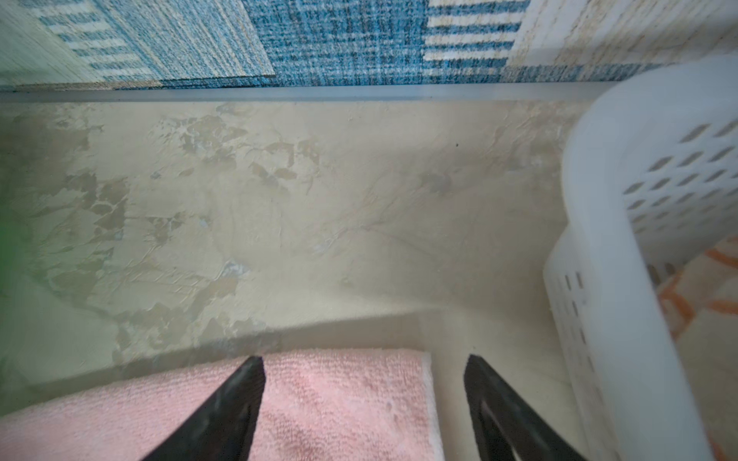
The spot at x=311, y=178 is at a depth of 0.206 m.
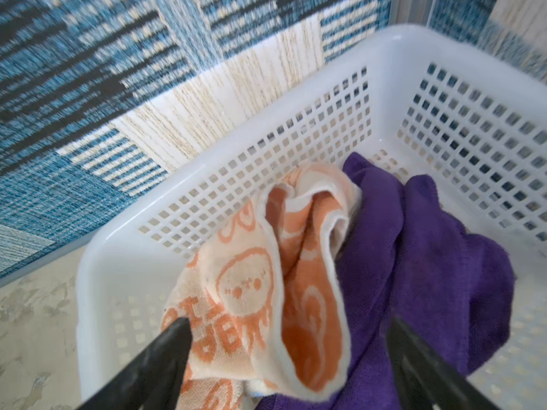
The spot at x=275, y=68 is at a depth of 0.276 m.
